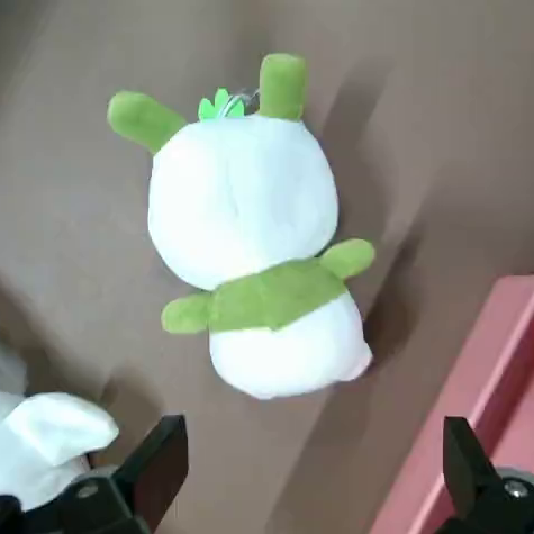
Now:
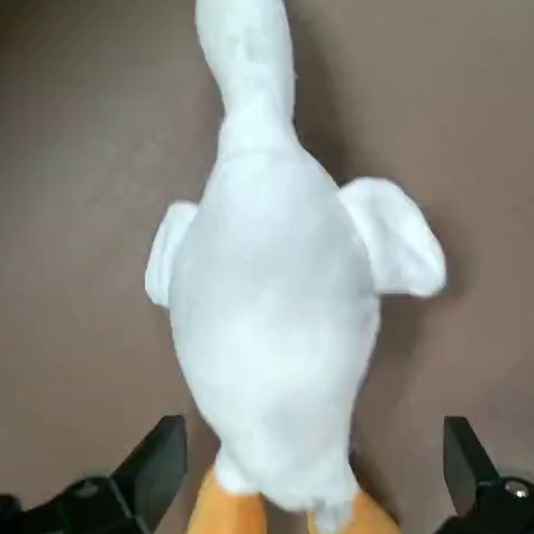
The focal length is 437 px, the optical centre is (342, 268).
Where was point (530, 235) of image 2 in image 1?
[186, 367]
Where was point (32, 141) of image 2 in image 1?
out of view
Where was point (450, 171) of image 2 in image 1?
[120, 345]
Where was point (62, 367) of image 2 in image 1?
out of view
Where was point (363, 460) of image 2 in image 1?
out of view
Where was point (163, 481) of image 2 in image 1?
on the gripper
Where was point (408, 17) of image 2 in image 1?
[55, 255]
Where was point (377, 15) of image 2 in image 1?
[35, 261]
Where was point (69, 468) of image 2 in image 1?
out of view
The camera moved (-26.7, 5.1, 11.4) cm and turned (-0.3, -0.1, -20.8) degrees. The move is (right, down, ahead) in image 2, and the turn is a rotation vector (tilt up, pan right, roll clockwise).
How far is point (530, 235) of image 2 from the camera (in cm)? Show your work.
Same point in image 1: (186, 367)
Lens distortion: small
Without the rotation = (186, 367) rotated by (0.3, 0.1, 20.8) degrees = (162, 303)
Shift in x = 162 - 530 = -368 px
Pixels from centre = 162 - 342 = -180 px
Depth = (focal length * move right - pixels from centre * move ahead) / shift = (437 * (-26.7) - (-180) * 11.4) / (-368) = (-11667.9 - (-2052)) / (-368) = -9615.9 / (-368) = 26.1 cm
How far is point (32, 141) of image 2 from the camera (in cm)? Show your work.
Same point in image 1: out of view, so can't triangulate
Depth: about 27.2 cm
